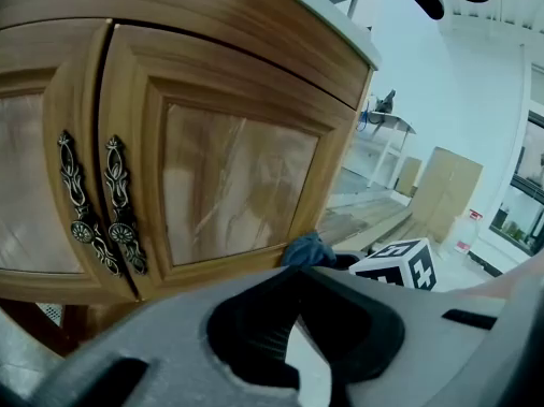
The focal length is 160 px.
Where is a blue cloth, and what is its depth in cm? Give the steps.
Location: (305, 250)
Endpoints: (287, 248), (331, 249)
Size in the image = sqrt((331 - 287)^2 + (249 - 248)^2) = 44 px
Real size: about 7.3 cm
Distance from the camera = focal length * real size / size in the image = 160 * 7.3 / 44 = 26.5 cm
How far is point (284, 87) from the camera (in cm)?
14.4
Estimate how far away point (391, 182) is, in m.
1.912
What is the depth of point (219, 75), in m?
0.107
